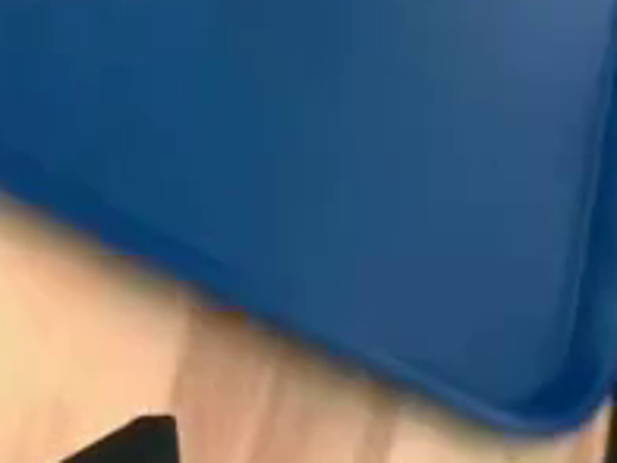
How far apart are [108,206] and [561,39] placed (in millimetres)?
292

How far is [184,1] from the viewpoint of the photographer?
43.1 cm

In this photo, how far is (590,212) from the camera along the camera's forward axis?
0.538 meters

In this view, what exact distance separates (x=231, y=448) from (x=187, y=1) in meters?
0.185

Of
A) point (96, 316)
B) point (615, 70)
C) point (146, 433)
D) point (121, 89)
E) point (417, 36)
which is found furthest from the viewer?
point (615, 70)

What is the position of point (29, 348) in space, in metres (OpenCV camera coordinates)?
(-0.097, 0.041, 0.362)

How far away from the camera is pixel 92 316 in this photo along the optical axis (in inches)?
14.86

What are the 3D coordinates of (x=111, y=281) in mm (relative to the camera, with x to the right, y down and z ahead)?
(-73, 19, 385)

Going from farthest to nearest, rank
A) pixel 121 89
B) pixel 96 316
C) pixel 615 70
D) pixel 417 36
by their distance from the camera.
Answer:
pixel 615 70, pixel 417 36, pixel 121 89, pixel 96 316

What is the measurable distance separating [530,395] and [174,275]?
0.197m

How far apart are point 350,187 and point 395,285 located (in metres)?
0.048

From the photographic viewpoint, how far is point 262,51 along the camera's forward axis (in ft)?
1.465

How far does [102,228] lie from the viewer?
0.366m

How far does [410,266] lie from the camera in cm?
46.4

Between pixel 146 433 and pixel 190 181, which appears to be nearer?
pixel 146 433

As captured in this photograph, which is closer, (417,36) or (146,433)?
(146,433)

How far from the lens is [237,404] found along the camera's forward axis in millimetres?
400

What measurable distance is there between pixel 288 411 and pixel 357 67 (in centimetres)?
16.3

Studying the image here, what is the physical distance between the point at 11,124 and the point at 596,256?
0.301 metres

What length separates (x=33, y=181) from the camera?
35.9cm

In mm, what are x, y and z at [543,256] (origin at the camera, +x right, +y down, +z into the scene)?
(119, 13, 513)

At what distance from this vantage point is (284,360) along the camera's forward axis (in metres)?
0.417
